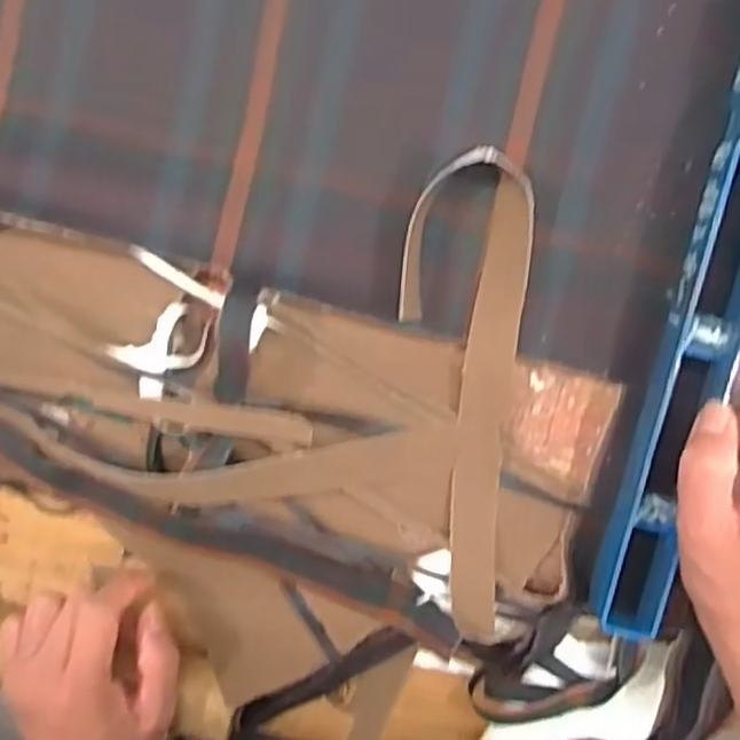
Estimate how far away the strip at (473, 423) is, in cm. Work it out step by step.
Opposite edges: (507, 156), (461, 628)
True size ~ 25.0 cm
Apparent size = sqrt((507 - 461)**2 + (628 - 156)**2) = 474 px
Focal length ~ 770 px
Depth = focal length * true size / apparent size = 770 * 25.0 / 474 = 40.6 cm
